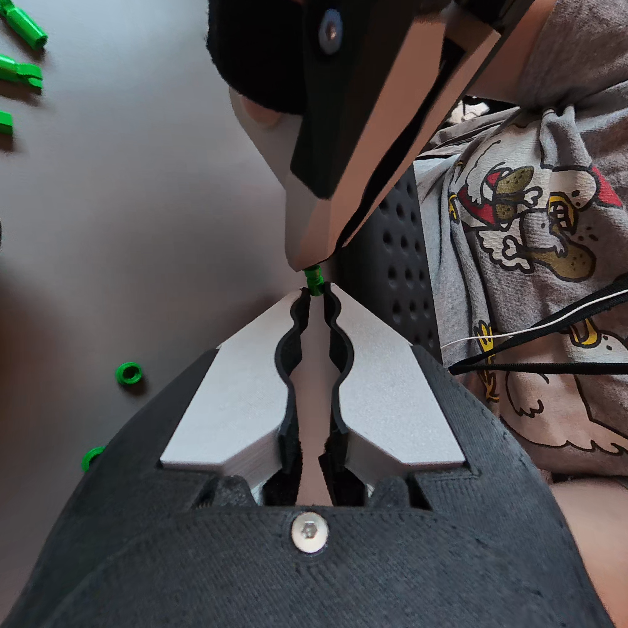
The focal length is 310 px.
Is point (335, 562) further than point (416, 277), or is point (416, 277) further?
point (416, 277)

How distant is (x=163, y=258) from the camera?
4.82 inches

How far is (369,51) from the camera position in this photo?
0.170 feet

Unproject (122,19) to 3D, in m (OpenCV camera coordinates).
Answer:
(-0.074, -0.114, 0.123)

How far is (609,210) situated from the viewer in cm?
21.2

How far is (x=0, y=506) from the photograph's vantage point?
8.5cm

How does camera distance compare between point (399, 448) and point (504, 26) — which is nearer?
point (399, 448)

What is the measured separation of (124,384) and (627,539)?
0.342 metres

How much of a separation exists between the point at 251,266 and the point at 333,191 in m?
0.076

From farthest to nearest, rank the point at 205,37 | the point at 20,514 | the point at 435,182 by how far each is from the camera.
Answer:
1. the point at 435,182
2. the point at 205,37
3. the point at 20,514

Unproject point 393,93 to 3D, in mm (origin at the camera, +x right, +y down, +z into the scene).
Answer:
(17, -48, 67)

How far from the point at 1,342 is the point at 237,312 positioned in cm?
7.6

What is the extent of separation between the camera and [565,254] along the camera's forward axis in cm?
23.3

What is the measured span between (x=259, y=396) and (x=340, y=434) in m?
0.023

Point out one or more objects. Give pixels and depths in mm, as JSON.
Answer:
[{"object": "grey table", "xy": [129, 206], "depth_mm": 116}]

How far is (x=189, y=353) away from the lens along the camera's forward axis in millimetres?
125

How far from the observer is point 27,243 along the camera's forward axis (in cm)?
9.6

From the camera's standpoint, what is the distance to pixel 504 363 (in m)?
0.266
